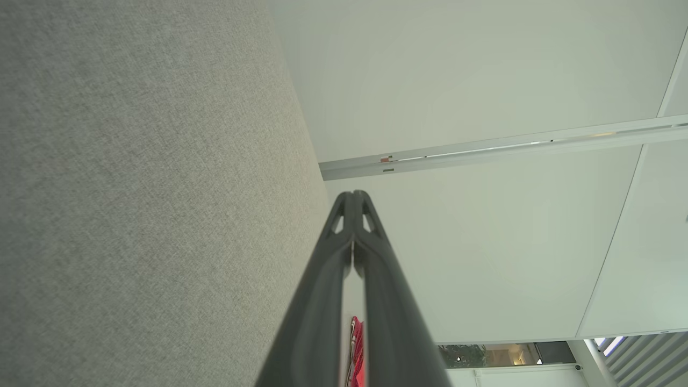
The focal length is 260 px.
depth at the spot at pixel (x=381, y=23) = 61.5 centimeters
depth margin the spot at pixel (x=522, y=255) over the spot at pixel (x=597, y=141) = 21.7 centimeters
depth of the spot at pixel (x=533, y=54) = 59.1 centimeters
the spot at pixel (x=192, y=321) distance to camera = 18.4 centimeters
